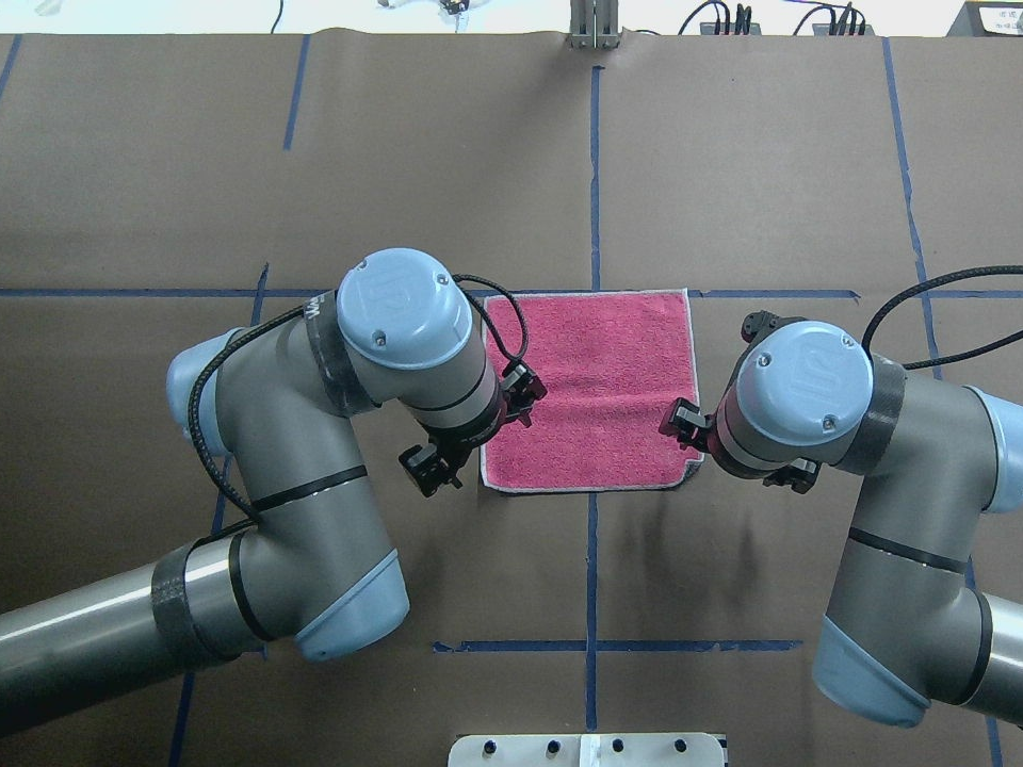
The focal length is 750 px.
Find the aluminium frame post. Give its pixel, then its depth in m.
(593, 23), 0.989 m
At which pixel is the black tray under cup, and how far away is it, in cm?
(976, 19), 110.4 cm
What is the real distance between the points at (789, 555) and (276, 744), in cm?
54.2
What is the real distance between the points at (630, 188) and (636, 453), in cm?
34.9
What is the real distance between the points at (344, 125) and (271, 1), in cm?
40.2
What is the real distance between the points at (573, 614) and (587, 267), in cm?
40.5
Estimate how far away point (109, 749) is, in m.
0.714
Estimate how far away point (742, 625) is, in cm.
76.4
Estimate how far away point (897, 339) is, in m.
0.880
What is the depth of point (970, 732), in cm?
73.0
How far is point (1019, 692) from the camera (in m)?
0.457
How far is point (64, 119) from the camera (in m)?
0.981
